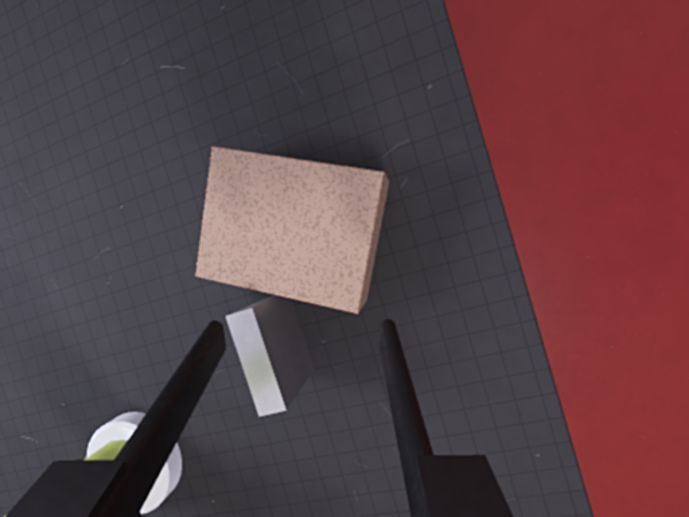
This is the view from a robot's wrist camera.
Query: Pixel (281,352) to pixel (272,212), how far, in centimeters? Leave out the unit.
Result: 10
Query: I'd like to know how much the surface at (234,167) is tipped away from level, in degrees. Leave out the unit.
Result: 0
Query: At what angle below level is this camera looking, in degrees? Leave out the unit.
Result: 78
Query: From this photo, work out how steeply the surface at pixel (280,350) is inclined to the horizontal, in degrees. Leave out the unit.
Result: 90
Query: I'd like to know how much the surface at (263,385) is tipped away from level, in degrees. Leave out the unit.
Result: 0
